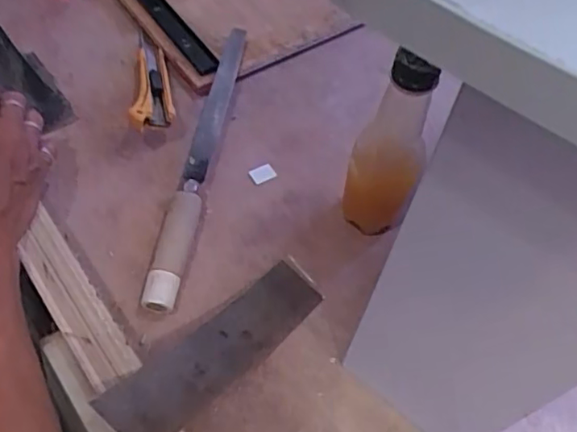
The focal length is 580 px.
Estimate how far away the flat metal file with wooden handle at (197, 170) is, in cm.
55.1
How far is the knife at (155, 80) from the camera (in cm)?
58.7
